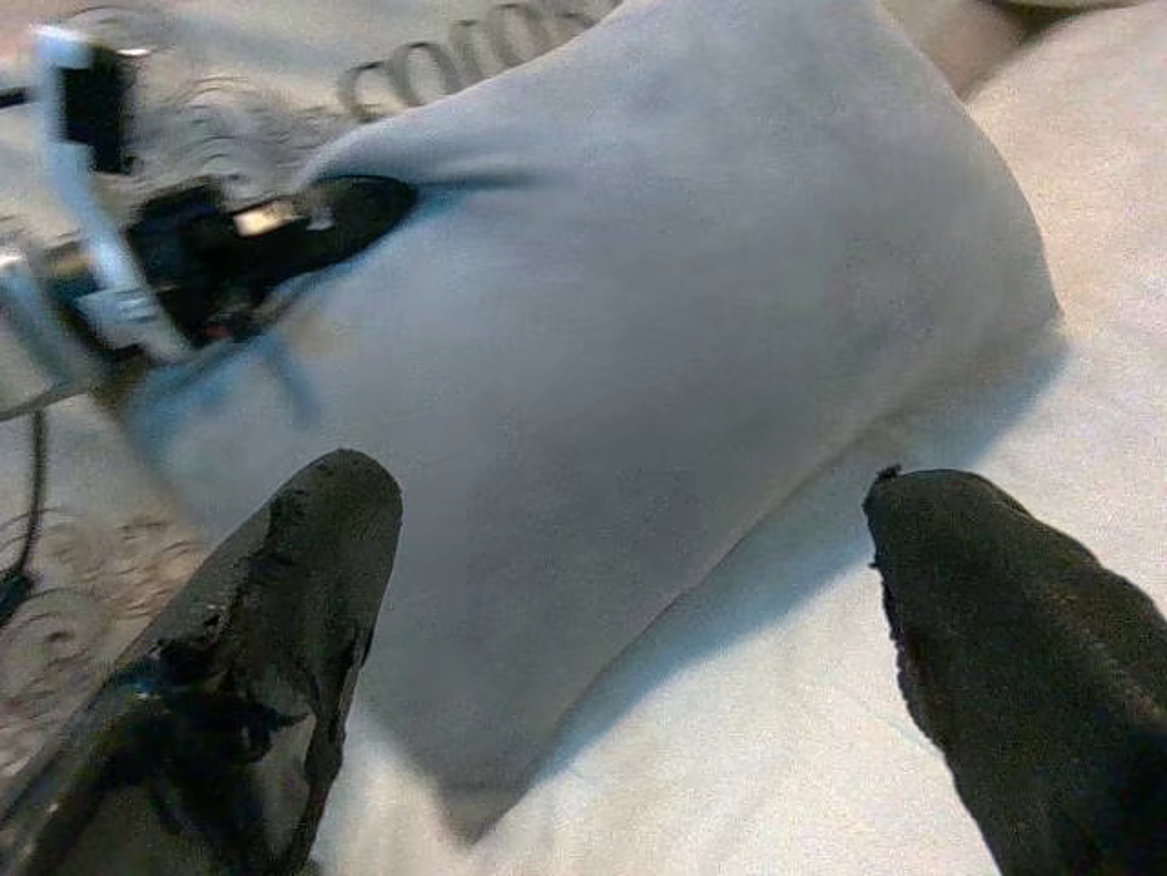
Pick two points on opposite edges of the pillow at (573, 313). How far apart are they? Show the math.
True size ≈ 21.4 cm
Endpoints: (397, 117), (757, 517)
Apparent size = √((757 - 397)² + (517 - 117)²) = 538 px
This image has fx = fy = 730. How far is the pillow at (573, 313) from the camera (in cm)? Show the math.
Distance = focal length × true size / apparent size = 730 × 21.4 / 538 = 29.0 cm
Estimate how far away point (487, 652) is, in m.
0.304
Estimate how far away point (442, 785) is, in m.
0.321
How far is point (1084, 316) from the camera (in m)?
0.397
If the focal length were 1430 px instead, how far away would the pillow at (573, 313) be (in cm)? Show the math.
Distance = focal length × true size / apparent size = 1430 × 21.4 / 538 = 56.9 cm
